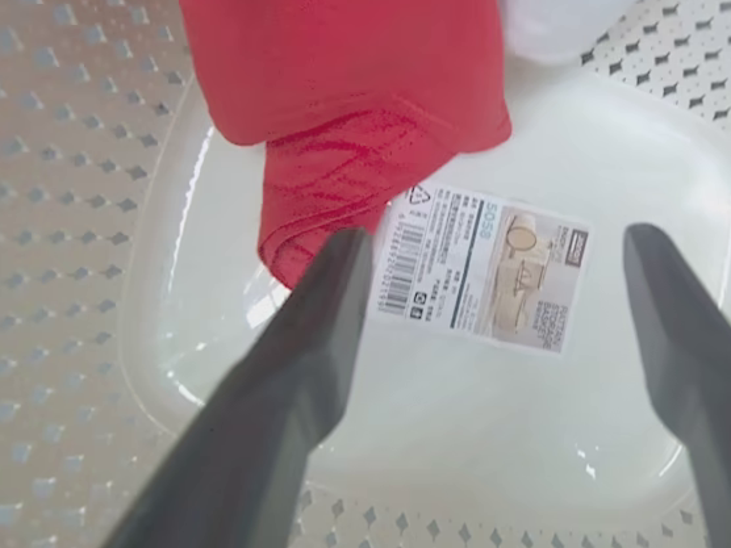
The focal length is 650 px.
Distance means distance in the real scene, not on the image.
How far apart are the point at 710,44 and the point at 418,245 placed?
141mm

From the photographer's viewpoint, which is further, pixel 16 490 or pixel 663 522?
pixel 663 522

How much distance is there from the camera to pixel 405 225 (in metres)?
0.278

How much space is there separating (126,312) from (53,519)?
0.093 metres

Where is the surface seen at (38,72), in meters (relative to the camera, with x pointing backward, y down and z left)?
(-0.192, -0.055, 0.087)

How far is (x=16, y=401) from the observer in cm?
20.9

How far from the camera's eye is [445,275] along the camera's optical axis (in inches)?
10.92

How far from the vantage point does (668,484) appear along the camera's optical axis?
26.3 centimetres

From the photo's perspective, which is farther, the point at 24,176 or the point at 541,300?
the point at 541,300

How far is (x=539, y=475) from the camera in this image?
0.274m

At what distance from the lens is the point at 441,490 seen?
10.54 inches

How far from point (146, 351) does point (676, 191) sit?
8.92 inches

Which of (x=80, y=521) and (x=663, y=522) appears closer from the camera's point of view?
(x=80, y=521)

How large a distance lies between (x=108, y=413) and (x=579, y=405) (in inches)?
6.97

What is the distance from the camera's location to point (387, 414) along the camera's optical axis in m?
0.285

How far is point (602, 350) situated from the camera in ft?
0.888

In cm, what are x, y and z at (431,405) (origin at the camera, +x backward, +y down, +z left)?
(-28.2, 5.6, -2.9)

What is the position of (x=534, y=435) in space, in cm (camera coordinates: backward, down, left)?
(-27.7, 7.0, -7.2)

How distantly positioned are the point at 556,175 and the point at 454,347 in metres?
0.086

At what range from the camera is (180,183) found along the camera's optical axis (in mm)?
277

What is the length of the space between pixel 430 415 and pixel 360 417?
0.029 meters
